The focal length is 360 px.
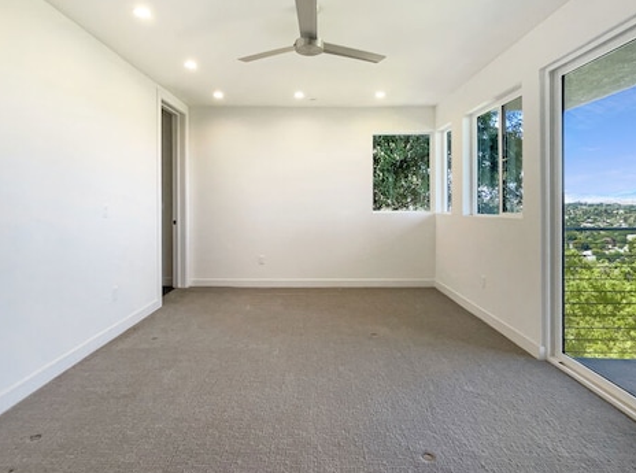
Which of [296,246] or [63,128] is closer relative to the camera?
[63,128]

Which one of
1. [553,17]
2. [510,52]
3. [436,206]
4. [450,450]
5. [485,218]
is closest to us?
[450,450]

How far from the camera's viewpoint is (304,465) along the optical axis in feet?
5.96

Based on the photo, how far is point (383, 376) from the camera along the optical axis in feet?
8.92

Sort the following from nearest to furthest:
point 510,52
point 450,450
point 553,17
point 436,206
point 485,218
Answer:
point 450,450 < point 553,17 < point 510,52 < point 485,218 < point 436,206

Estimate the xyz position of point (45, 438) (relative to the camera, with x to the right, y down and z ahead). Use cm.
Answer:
(-143, 104, 201)

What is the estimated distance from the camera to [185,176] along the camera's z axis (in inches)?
205

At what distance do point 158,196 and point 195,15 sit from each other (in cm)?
228

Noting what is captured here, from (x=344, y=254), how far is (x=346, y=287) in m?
0.48

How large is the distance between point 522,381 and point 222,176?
4.32 m

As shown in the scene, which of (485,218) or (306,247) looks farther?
(306,247)

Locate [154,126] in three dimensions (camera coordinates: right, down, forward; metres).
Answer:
(-1.89, -1.28, 4.08)

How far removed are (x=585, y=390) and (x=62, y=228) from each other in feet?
12.5

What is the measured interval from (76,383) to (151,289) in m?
1.66

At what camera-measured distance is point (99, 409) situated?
2.28 metres

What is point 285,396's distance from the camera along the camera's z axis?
242cm

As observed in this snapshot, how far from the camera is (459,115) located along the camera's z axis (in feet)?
14.3

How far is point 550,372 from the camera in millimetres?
2754

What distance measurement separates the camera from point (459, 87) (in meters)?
4.29

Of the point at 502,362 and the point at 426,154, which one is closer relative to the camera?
the point at 502,362

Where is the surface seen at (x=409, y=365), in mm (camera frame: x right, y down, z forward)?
(693, 964, 2899)

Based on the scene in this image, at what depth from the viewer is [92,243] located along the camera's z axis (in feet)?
10.1

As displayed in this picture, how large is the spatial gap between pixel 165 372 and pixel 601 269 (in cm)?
317
